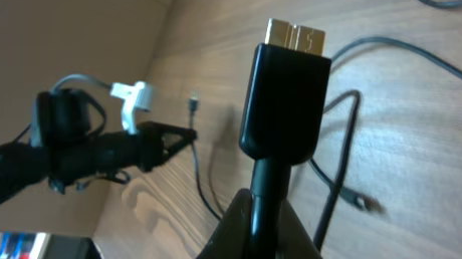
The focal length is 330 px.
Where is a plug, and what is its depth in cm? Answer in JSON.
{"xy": [290, 67], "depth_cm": 8.3}
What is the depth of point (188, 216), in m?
0.547
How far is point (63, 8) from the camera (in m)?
0.801
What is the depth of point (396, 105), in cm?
32.8
